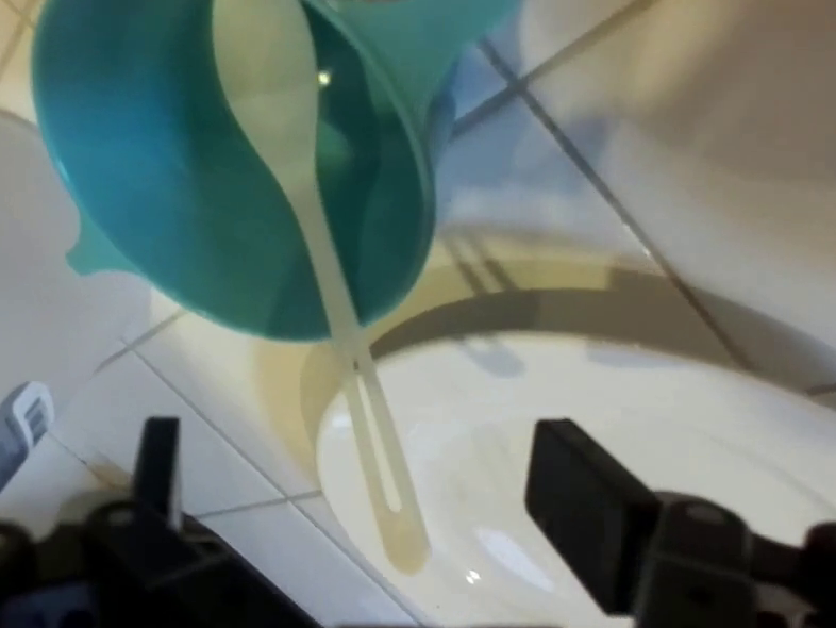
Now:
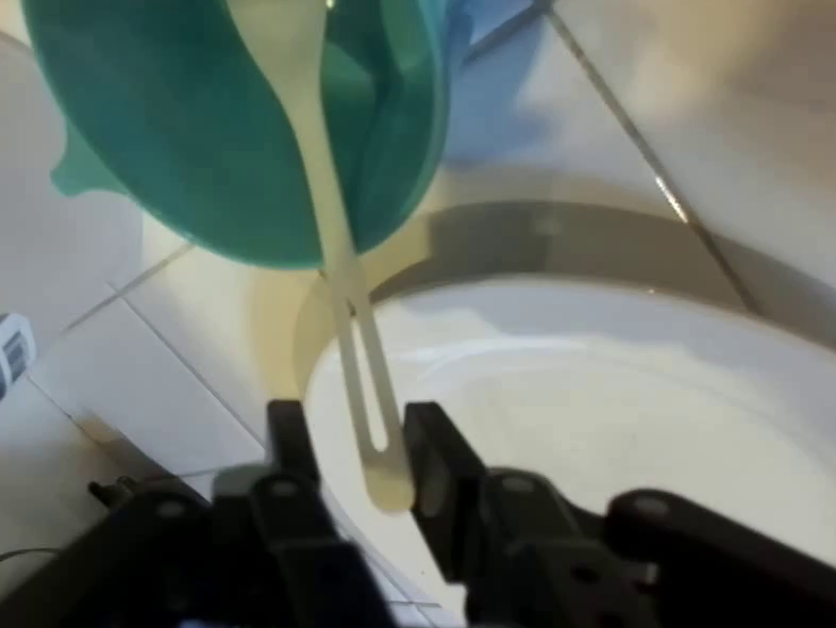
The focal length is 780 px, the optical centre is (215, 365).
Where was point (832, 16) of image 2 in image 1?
[784, 97]
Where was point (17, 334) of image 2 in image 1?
[37, 401]
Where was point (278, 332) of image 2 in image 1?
[285, 381]
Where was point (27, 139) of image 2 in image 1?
[37, 214]
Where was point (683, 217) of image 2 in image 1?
[661, 272]
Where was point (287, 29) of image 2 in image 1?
[282, 116]
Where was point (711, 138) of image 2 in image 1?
[682, 203]
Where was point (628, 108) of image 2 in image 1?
[602, 175]
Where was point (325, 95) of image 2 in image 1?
[321, 177]
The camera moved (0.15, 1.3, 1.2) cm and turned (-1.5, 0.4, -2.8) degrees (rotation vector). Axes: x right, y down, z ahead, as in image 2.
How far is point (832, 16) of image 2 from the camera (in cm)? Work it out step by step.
Match in image 1: (784, 97)
Lens distortion: small
With the camera's turn undone = (784, 97) rotated by (1.5, -0.4, 2.8) degrees = (794, 104)
Disparity in y = 104 - 16 = 88 px
Pixels from centre = 104 - 365 = -261 px
Depth = (focal length * move down - pixels from centre * move ahead) / disparity = (780 * 1.3 - (-261) * 1.2) / 88 = (1014 - (-313.2)) / 88 = 1327.2 / 88 = 15.1 cm
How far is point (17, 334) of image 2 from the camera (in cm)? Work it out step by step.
Match in image 1: (37, 401)
Lens distortion: small
With the camera's turn undone = (37, 401) rotated by (1.5, -0.4, 2.8) degrees = (30, 372)
Disparity in y = 372 - 334 = 38 px
Pixels from centre = 372 - 365 = 7 px
Depth = (focal length * move down - pixels from centre * move ahead) / disparity = (780 * 1.3 - 7 * 1.2) / 38 = (1014 - 8.4) / 38 = 1005.6 / 38 = 26.5 cm
